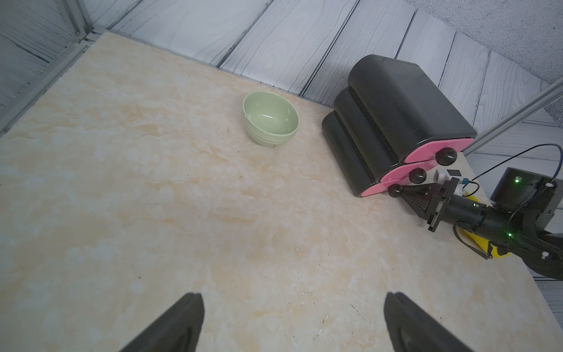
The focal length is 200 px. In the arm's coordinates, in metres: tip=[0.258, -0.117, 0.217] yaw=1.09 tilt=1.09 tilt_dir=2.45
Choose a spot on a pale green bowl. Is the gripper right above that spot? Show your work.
Pale green bowl: pixel (270, 114)
Where the gripper would land: (230, 313)
Error right in the image: about 0.029 m
Error up in the image: about 0.331 m
Image right, in the arm's axes = (cos(yaw), sin(yaw)) = (cos(1.09), sin(1.09)) = (0.462, 0.887)
Image up, in the arm's axes = (-sin(yaw), cos(yaw)) = (-0.887, 0.462)
Move = error right * image right + error up * image up = 0.029 * (0.462, 0.887) + 0.331 * (-0.887, 0.462) = (-0.280, 0.179) m
Target = tip + move = (0.258, -0.117) + (-0.280, 0.179) = (-0.022, 0.062) m
Distance to move = sqrt((-0.280)^2 + 0.179^2) = 0.332 m
Lined up (within 0.02 m)? 0.332 >= 0.02, so no
